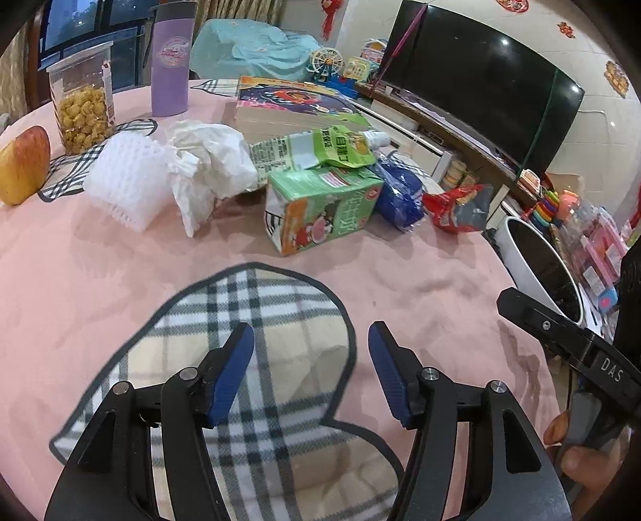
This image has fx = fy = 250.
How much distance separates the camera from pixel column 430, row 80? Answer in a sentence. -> That's 41.0 inches.
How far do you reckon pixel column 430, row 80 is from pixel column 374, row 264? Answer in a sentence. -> They're about 61.1 inches apart.
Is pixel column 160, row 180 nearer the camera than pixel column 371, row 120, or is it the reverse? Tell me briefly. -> pixel column 160, row 180
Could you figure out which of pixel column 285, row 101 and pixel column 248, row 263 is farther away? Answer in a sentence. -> The more distant is pixel column 285, row 101.
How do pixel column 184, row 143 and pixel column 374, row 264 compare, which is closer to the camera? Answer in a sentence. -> Pixel column 184, row 143 is nearer the lens.
